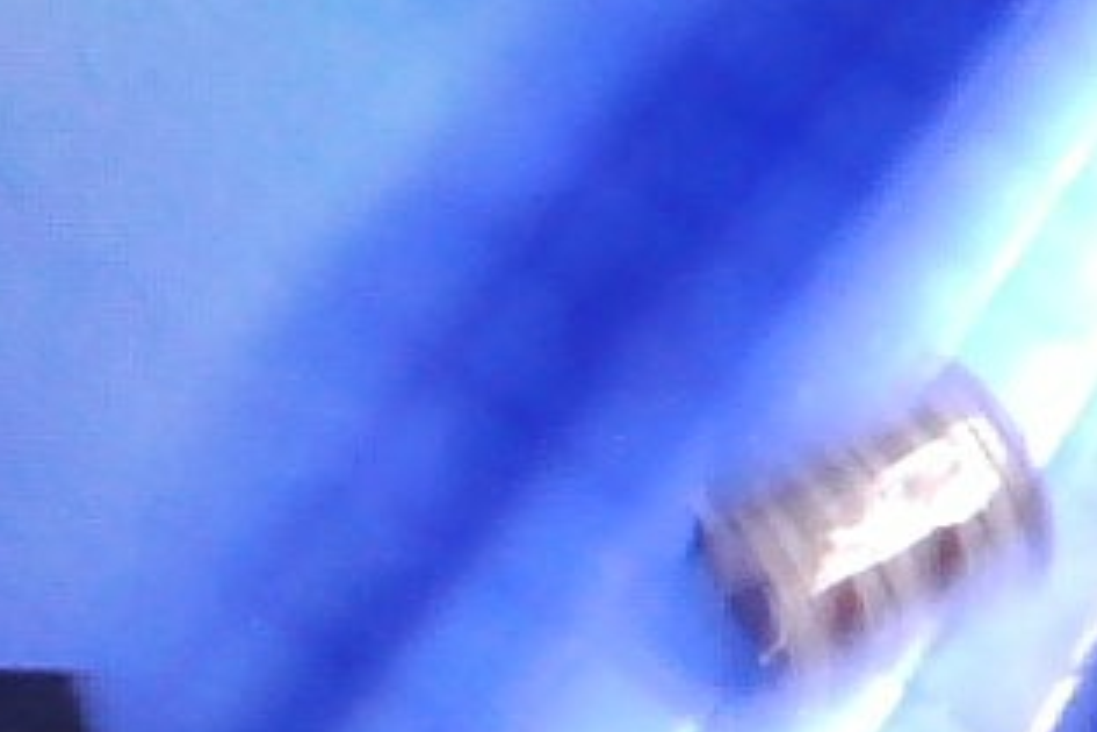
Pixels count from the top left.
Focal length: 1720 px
Q1. How wide is the cylindrical capacitor at pixel (823, 555) where the fingers would close on it?
A1. 2.9 centimeters

